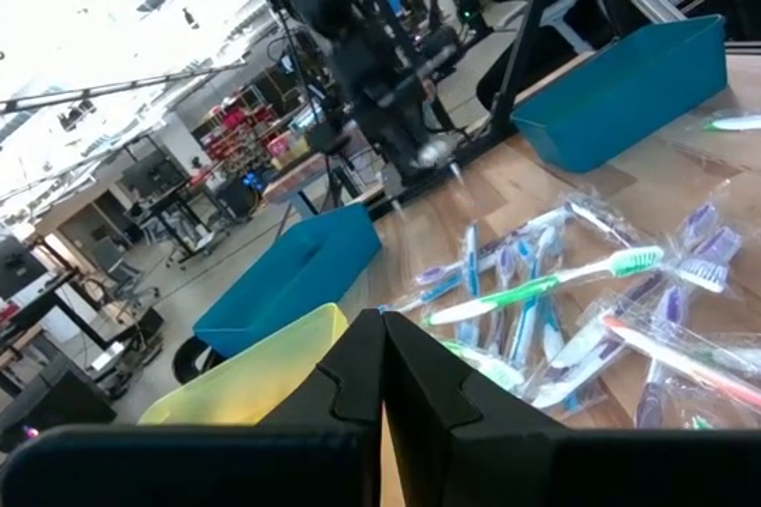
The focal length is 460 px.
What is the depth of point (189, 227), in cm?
549.4
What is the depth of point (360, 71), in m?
0.444
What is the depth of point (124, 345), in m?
4.385
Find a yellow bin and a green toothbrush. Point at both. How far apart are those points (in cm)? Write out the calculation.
Yellow bin: at (236, 393), depth ≈ 50.0 cm
Green toothbrush: at (630, 261), depth ≈ 31.9 cm
Gap in the image plane ≈ 35.4 cm
Depth gap = 50.0 - 31.9 = 18.1 cm
Straight-line distance = √(gap in the image plane² + depth gap²) = √(35.4² + 18.1²) = 39.8 cm
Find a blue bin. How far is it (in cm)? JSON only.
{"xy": [656, 75], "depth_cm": 46.1}
